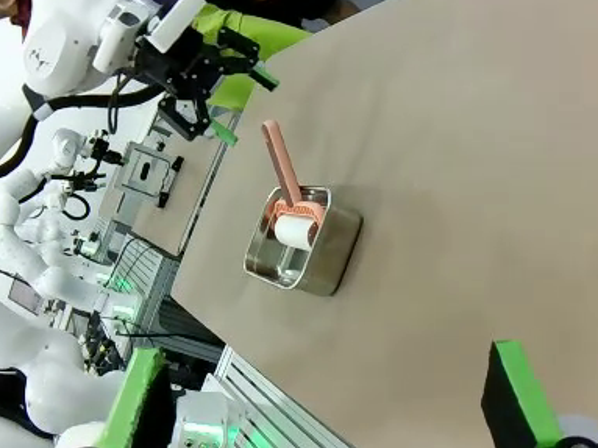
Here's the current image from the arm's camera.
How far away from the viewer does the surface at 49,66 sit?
25.7 inches.
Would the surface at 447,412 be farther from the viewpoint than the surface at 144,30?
No.
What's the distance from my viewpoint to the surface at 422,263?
21.6 inches or so.
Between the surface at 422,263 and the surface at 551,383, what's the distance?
~8.0 inches
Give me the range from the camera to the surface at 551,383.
14.5 inches.
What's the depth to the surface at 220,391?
I'd estimate 45.3 inches.
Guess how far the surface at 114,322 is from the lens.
83.0 inches, roughly.
